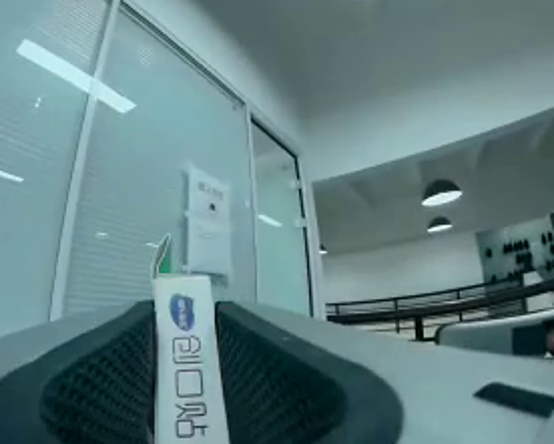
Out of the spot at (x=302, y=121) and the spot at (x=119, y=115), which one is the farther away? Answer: the spot at (x=302, y=121)
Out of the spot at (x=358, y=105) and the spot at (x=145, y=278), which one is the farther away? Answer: the spot at (x=358, y=105)
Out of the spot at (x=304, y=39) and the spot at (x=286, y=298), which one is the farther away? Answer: the spot at (x=304, y=39)
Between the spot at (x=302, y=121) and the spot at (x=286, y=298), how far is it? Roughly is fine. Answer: 2.0m
